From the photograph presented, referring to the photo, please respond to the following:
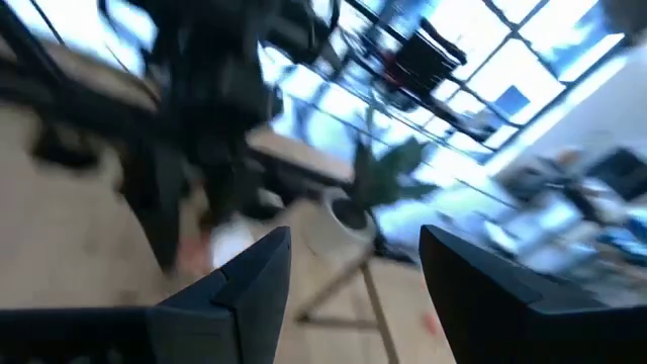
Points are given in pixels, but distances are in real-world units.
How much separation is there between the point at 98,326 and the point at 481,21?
11.420 feet

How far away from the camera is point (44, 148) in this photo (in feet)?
1.240

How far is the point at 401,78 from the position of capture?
302.3 centimetres

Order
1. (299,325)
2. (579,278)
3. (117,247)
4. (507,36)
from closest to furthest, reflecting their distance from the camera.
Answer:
(117,247)
(299,325)
(579,278)
(507,36)

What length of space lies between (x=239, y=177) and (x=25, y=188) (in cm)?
25.6

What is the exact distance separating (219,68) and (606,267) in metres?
3.475

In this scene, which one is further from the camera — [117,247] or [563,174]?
[563,174]

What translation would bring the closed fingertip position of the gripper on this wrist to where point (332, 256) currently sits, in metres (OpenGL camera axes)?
(-0.007, -0.100, -0.419)

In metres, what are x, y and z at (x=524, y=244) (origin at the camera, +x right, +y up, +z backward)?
(1.982, -0.627, -3.321)

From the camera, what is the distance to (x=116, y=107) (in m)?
0.457

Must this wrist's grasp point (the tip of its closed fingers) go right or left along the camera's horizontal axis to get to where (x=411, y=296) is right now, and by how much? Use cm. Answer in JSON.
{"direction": "right", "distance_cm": 7.8}

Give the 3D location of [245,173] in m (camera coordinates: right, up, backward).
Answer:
(-0.069, 0.008, -0.267)

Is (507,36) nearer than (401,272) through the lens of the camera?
No

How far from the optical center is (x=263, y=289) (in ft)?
0.241

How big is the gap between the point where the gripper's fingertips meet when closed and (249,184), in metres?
0.176

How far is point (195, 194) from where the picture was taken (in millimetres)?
237

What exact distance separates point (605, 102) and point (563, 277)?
5.561ft

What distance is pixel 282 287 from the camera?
9.1 centimetres

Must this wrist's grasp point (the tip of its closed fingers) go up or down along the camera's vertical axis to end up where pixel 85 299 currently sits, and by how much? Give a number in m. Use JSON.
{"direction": "down", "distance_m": 0.091}

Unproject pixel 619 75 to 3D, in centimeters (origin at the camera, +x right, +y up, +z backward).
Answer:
(264.9, 98.6, -296.9)

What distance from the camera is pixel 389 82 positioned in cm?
303.3

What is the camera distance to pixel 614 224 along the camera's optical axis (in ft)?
9.223

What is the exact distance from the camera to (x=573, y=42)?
298.9 centimetres

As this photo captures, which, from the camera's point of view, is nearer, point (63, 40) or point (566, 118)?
point (63, 40)

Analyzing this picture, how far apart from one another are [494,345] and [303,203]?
0.539 m

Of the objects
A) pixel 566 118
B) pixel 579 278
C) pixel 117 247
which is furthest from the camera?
pixel 566 118

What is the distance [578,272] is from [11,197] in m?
3.572
